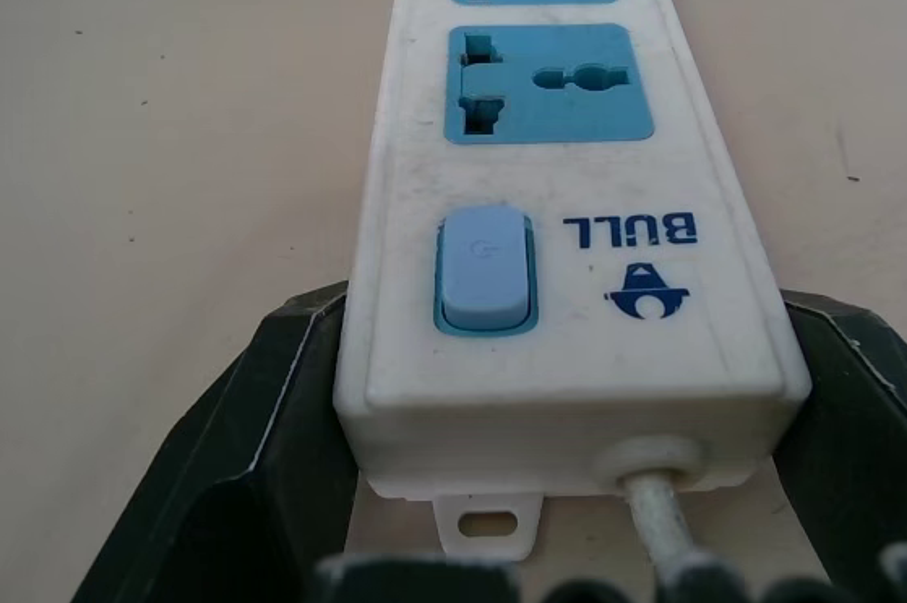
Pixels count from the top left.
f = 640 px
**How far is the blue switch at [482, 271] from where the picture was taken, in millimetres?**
The camera is 76 millimetres from the blue switch at [482, 271].

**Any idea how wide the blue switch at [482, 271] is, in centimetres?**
Maybe 1.1 centimetres.

